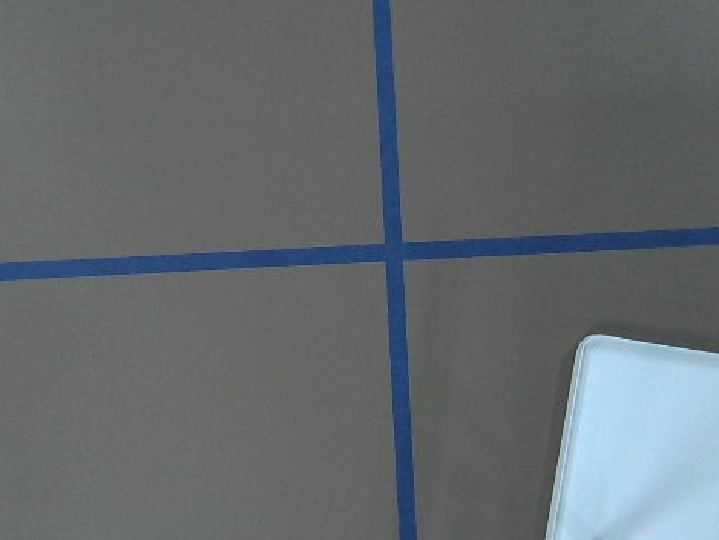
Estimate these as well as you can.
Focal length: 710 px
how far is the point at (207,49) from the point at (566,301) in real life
24.9 centimeters.
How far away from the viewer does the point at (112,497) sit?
39.4 centimeters.
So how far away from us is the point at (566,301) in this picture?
41.2 centimeters.
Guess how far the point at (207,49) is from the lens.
40.8 centimeters.
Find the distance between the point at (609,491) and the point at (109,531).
28.4 centimeters.
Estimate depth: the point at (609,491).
40.5 centimeters.
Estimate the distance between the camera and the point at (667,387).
40.9 centimeters.
